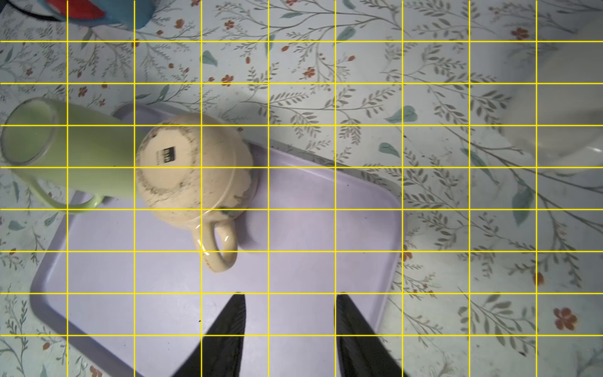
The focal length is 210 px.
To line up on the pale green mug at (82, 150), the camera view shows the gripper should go up.
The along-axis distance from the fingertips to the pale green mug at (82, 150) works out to 11.9 cm.
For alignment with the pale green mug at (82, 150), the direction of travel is left.
